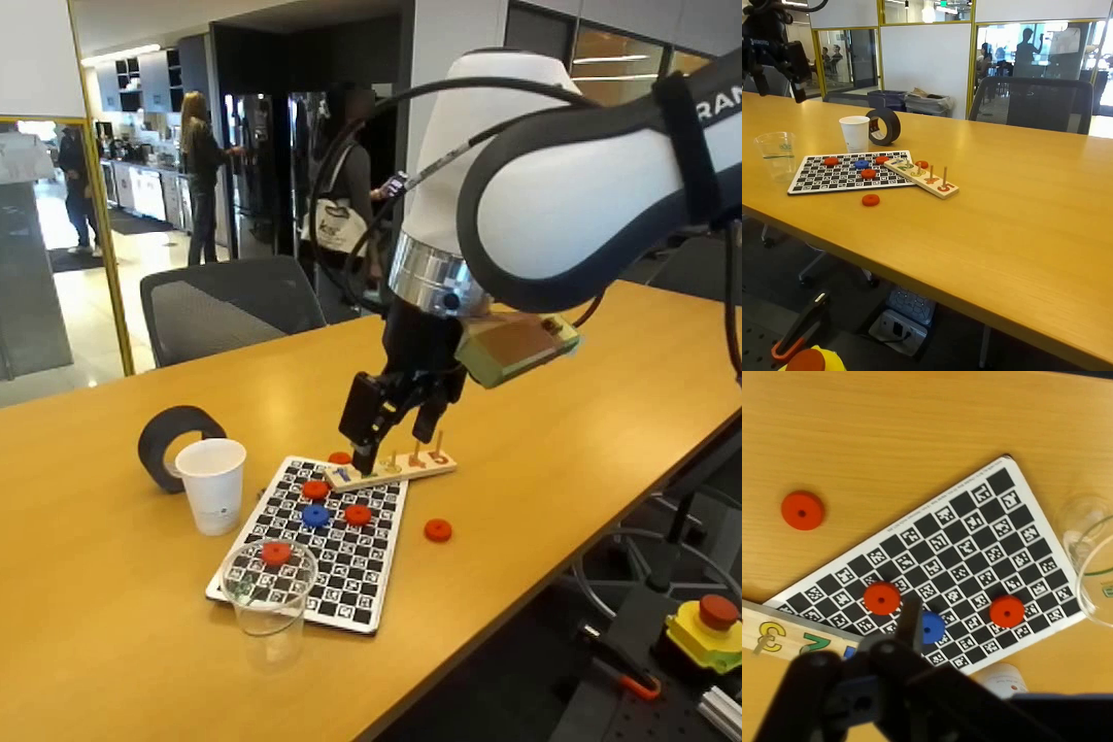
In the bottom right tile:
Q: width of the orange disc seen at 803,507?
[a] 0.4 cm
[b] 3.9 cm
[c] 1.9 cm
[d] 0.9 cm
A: b
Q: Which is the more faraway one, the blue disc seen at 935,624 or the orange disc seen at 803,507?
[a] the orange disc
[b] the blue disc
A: b
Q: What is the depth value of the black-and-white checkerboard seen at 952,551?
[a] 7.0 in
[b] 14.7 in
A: b
